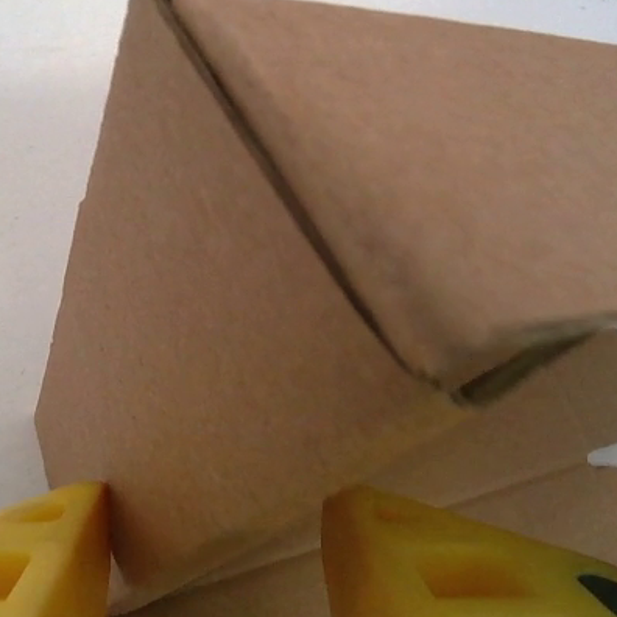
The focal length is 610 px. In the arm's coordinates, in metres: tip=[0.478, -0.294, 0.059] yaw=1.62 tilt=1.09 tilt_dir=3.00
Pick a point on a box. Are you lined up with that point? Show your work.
Box: pixel (370, 231)
Going straight down, the gripper lands at: (230, 511)
Offset right in the picture ≈ -0.010 m, ignoring height (the point only appears right of the landing spot because of the viewpoint)
Offset up in the picture ≈ 0.005 m
Picture right, in the arm's axes = (cos(yaw), sin(yaw)) = (cos(1.62), sin(1.62)) = (-0.049, 0.999)
Picture up, in the arm's axes = (-sin(yaw), cos(yaw)) = (-0.999, -0.049)
Move = offset right × picture right + offset up × picture up = -0.010 × (-0.049, 0.999) + 0.005 × (-0.999, -0.049) = (-0.005, -0.010) m
Goal = tip + move = (0.478, -0.294) + (-0.005, -0.010) = (0.473, -0.304) m
Distance to move = √((-0.005)² + (-0.010)²) = 0.011 m
Lined up (within 0.02 m)? 0.011 < 0.02, so yes
